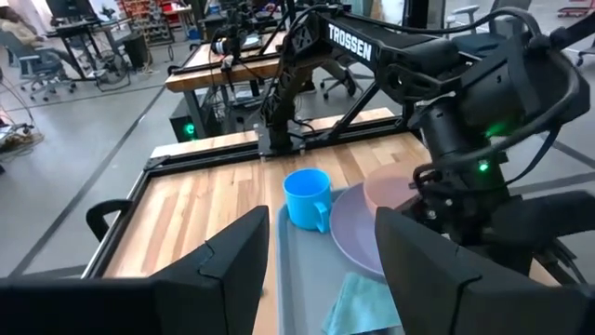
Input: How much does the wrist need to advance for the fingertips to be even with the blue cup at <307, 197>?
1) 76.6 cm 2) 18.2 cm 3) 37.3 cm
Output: 3
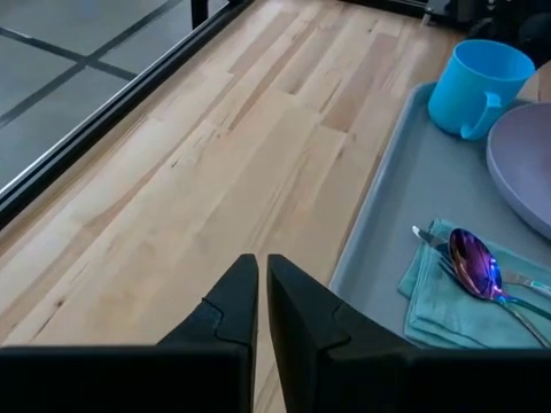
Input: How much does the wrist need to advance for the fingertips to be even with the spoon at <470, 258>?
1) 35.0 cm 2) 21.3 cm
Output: 2
